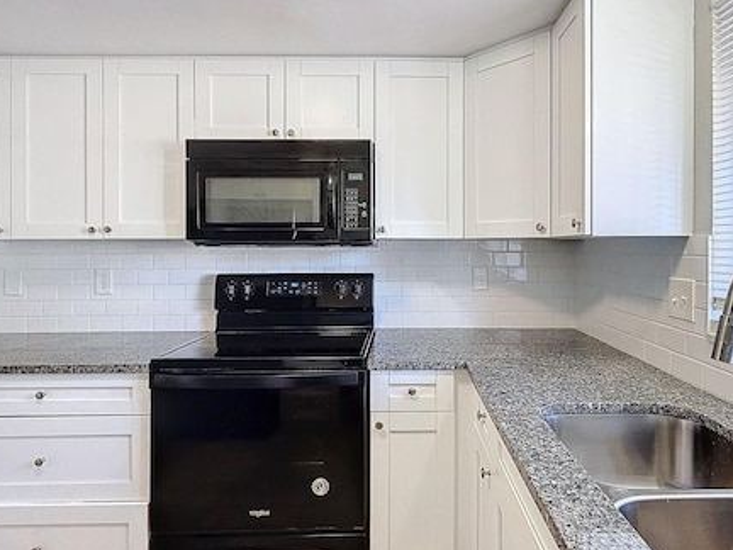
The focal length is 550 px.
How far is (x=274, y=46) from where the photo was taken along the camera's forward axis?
2.24 meters

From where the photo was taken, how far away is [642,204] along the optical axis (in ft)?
5.21

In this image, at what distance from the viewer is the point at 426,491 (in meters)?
1.98

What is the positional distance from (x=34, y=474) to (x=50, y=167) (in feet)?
4.01

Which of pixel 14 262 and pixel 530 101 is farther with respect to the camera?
pixel 14 262

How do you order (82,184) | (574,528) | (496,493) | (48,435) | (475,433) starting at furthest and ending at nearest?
(82,184) > (48,435) > (475,433) > (496,493) > (574,528)

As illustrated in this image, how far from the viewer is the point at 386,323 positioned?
265cm

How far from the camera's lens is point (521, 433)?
1.17m

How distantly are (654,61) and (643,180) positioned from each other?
1.18 feet

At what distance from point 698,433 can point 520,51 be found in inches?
59.0

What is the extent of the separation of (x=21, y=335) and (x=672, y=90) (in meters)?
2.84

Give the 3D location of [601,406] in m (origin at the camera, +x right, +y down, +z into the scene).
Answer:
(0.60, 0.33, 1.36)

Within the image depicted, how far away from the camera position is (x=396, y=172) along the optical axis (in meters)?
2.34

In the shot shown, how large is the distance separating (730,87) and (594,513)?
1.21 meters

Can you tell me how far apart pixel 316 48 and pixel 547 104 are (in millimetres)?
957

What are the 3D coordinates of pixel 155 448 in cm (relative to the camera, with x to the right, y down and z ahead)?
(-72, 60, 200)

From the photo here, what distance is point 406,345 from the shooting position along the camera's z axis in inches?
88.3

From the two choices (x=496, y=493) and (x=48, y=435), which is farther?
(x=48, y=435)

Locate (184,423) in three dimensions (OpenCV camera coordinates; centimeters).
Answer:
(-62, 51, 198)

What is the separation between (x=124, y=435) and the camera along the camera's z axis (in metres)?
2.04

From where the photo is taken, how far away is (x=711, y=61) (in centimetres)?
146

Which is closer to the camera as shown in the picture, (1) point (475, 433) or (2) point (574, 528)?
(2) point (574, 528)

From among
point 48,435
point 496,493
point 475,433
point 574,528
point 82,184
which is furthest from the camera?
point 82,184
